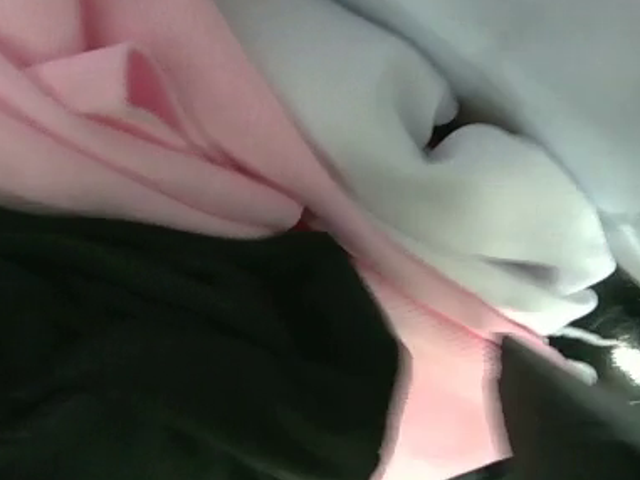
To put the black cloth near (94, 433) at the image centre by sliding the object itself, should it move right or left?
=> right
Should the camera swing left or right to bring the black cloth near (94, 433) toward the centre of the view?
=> left
